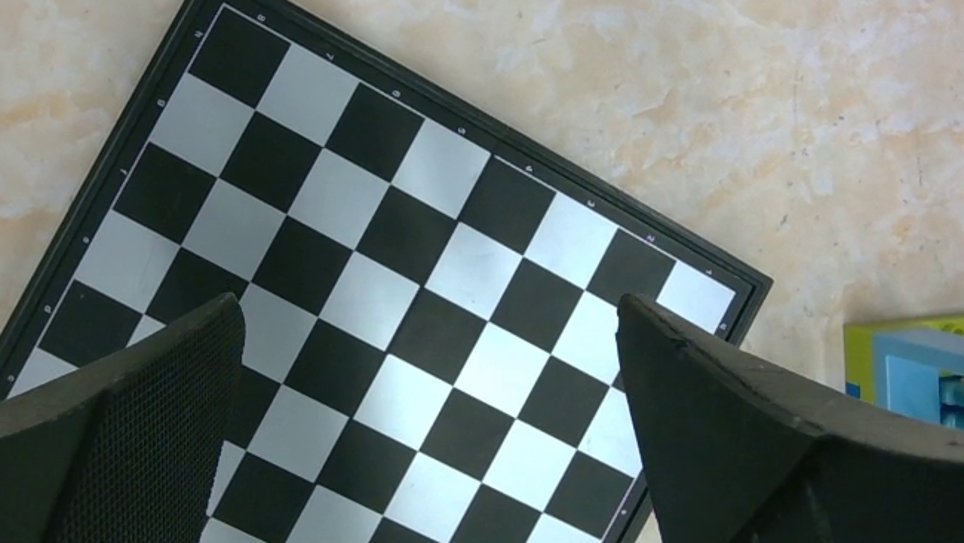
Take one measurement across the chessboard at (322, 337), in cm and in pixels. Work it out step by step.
Physical span ≈ 30.9 cm
Edges: (75, 198), (634, 514)
Apparent span = √((634 − 75)² + (514 − 198)²) = 642 px
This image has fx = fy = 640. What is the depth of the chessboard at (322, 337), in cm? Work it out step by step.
Depth = focal length × physical span / apparent span = 640 × 30.9 / 642 = 30.8 cm
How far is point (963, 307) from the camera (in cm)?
36.0
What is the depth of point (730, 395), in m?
0.092
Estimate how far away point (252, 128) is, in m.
0.295
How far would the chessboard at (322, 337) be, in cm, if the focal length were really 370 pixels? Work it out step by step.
Depth = focal length × physical span / apparent span = 370 × 30.9 / 642 = 17.8 cm
